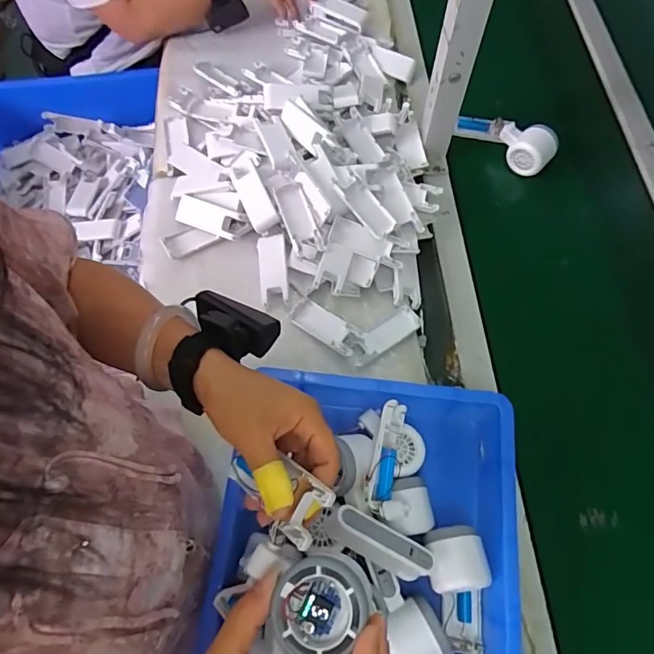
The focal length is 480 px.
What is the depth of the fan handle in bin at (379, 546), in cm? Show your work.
Edge pixels: (327, 515), (429, 572)
Actual size ≈ 11.0 cm
Apparent size = √((429 - 327)² + (572 - 515)²) = 117 px
Distance from the camera = focal length · actual size / apparent size = 480 · 11.0 / 117 = 45.1 cm
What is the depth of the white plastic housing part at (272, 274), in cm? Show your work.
Edge pixels: (260, 237), (266, 307)
Actual size ≈ 9.4 cm
Apparent size = √((266 - 260)² + (307 - 237)²) = 70 px
Distance from the camera = focal length · actual size / apparent size = 480 · 9.4 / 70 = 64.5 cm
